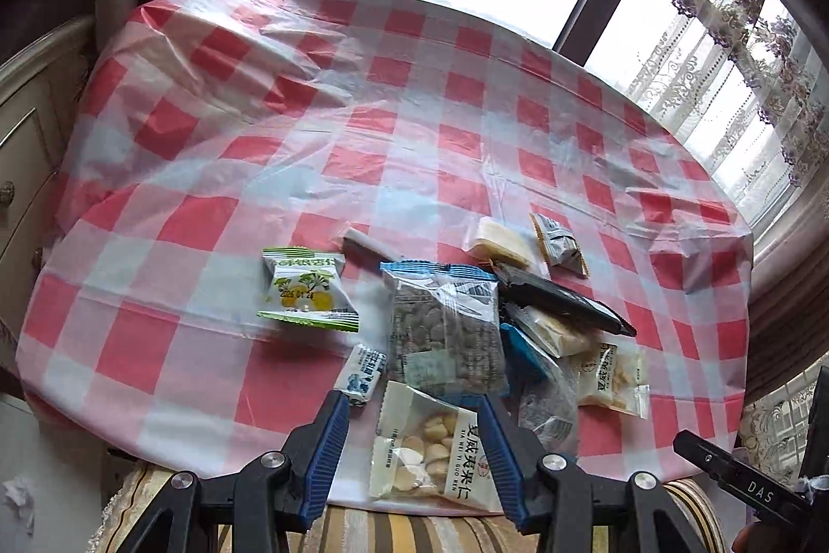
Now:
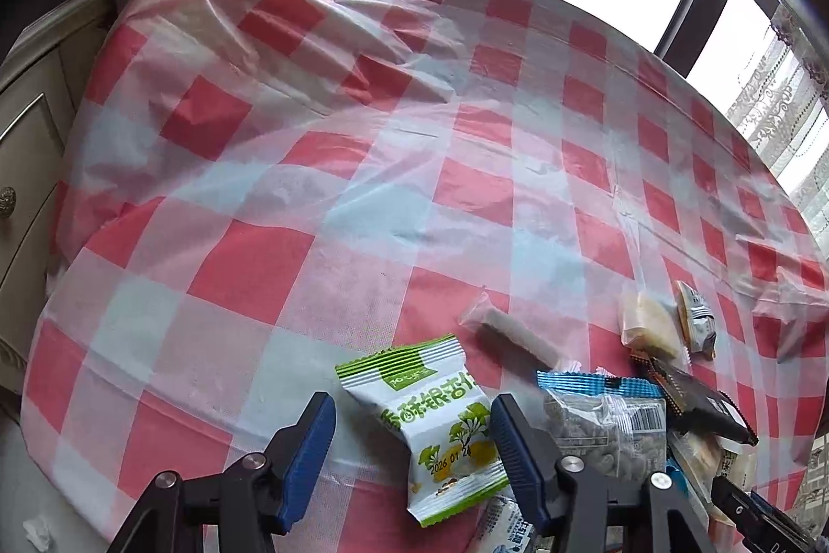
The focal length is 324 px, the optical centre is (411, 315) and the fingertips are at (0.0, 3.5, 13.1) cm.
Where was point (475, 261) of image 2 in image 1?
[347, 207]
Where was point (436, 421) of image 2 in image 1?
[295, 269]
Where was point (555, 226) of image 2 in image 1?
[416, 183]
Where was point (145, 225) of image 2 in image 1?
[126, 202]
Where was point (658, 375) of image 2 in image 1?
[496, 268]
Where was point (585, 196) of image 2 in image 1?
[452, 162]
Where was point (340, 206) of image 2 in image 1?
[256, 181]
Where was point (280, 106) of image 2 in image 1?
[219, 118]
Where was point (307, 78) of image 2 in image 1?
[239, 96]
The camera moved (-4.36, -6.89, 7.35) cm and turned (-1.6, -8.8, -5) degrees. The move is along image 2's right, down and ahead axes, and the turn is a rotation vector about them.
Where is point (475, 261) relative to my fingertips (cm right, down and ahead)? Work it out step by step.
Match in image 1: (347, 207)
Lens distortion: too large to triangulate
Estimated depth ≈ 18.4 cm
Right of the camera = (x − centre x) × depth ÷ focal length = (475 − 411) × 18.4 ÷ 324 = 3.6 cm
Down from the camera = (y − centre y) × depth ÷ focal length = (261 − 315) × 18.4 ÷ 324 = -3.1 cm
From the fingertips = (right, down, depth) − fingertips = (3.6, -3.1, 18.4) − (0.0, 3.5, 13.1) = (3.6, -6.6, 5.3) cm
Between the fingers? no
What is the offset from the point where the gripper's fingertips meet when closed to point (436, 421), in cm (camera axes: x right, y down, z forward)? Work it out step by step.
Match in image 1: (295, 269)
Lens distortion: small
With the camera's turn undone = (295, 269) rotated by (1.6, 8.8, 5) degrees = (353, 254)
Disparity in y = 254 − 421 = -167 px
Pixels from centre = 254 − 315 = -61 px
Depth = (focal length × move down − pixels from centre × move ahead) ÷ disparity = (324 × (-6.89) − (-61) × 7.35) ÷ (-167) = (-2232.36 − (-448.35)) ÷ (-167) = -1784.01 ÷ (-167) = 10.7 cm
Right of the camera = (x − centre x) × depth ÷ focal length = (436 − 411) × 10.7 ÷ 324 = 0.8 cm
Down from the camera = (y − centre y) × depth ÷ focal length = (421 − 315) × 10.7 ÷ 324 = 3.5 cm
From the fingertips = (right, down, depth) − fingertips = (0.8, 3.5, 10.7) − (0.0, 3.5, 13.1) = (0.8, 0.0, -2.4) cm
Between the fingers? yes
